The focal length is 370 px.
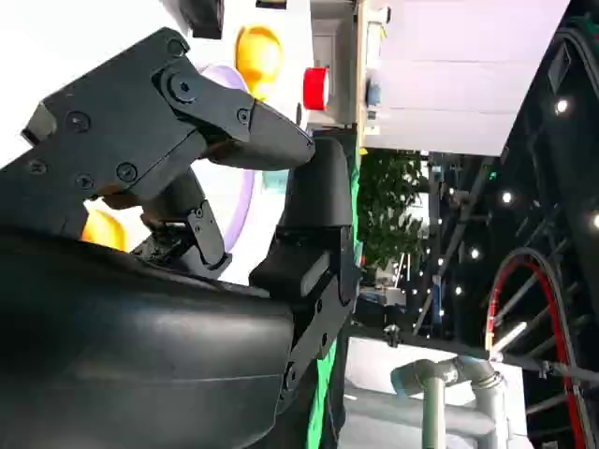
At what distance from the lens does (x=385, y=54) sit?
7.092 ft

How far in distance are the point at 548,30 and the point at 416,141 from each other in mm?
945

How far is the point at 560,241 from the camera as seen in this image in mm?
3771

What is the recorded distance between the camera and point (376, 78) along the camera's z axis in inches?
89.76

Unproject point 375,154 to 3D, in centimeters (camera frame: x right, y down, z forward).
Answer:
(83.6, -80.5, 404.7)

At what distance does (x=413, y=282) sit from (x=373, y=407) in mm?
4076

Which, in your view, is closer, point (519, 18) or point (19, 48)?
point (19, 48)

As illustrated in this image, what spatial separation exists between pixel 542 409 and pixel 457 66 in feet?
11.530

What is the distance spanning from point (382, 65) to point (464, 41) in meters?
0.465

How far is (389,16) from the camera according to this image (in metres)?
1.943

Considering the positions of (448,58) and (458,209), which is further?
(458,209)

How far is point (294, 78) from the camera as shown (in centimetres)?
73.4

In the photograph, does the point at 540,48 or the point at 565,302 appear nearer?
the point at 540,48

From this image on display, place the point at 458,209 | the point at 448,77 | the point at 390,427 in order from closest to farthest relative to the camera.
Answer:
the point at 390,427, the point at 448,77, the point at 458,209

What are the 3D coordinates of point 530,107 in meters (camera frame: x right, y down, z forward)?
(2.565, -1.347, 4.046)

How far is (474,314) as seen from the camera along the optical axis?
5375mm

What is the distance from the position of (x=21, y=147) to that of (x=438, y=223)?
549.6cm

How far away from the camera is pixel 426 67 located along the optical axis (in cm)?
218.8

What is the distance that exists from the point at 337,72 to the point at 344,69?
0.048m

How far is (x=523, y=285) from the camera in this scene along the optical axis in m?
4.635

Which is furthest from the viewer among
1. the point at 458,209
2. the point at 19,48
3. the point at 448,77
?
the point at 458,209

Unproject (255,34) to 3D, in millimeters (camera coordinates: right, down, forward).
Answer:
(-54, -233, 438)

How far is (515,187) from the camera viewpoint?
4.527 meters
